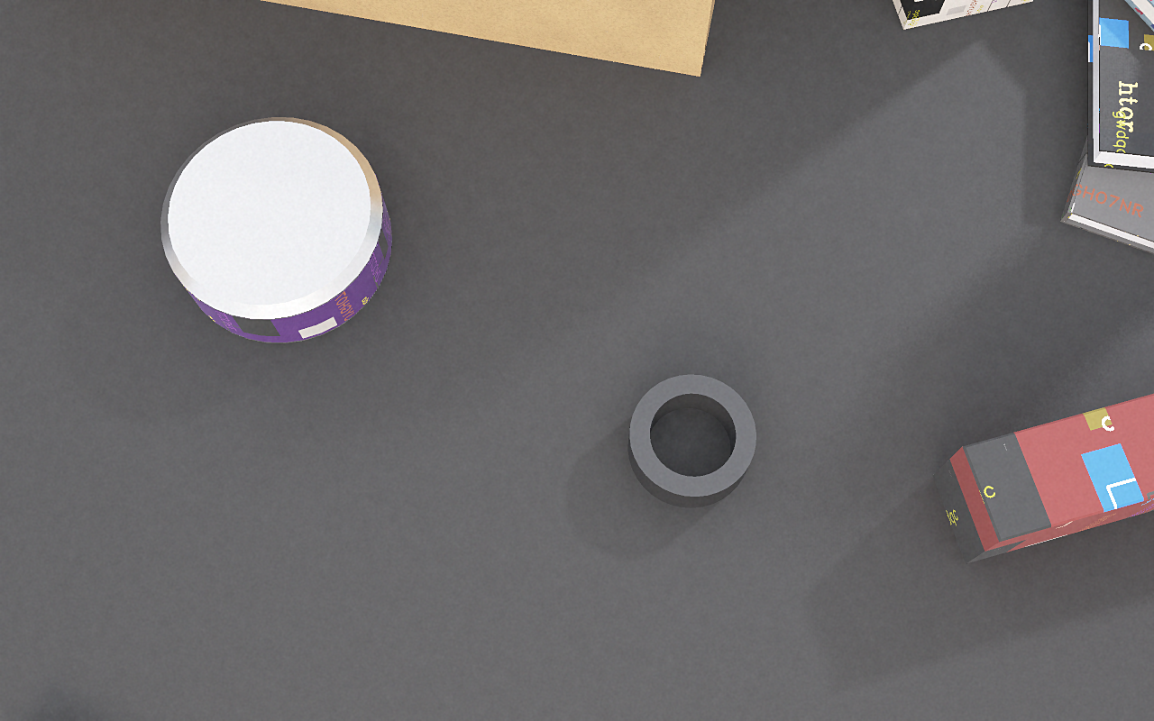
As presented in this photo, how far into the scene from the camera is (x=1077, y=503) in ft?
1.508

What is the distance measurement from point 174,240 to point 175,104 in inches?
3.44

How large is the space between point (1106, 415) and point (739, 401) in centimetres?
12.9

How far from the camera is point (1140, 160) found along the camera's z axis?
0.533m

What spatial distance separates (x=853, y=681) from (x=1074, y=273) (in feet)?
0.618

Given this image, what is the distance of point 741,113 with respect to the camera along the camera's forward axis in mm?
558

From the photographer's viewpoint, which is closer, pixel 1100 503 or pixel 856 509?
pixel 1100 503

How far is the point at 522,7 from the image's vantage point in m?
0.542

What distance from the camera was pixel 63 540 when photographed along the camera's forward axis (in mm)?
501

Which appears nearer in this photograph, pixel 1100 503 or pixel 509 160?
pixel 1100 503

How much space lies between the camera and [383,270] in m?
0.527

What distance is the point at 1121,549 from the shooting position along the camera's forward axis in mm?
498

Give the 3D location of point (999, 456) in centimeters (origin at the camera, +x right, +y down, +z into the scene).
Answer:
(14.8, 3.4, 46.5)

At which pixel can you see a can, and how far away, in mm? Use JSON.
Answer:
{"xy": [277, 229], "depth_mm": 504}

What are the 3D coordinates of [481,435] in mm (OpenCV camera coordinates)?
(-37, 29, 514)

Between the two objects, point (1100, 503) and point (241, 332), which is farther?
point (241, 332)

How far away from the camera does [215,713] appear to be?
0.481m
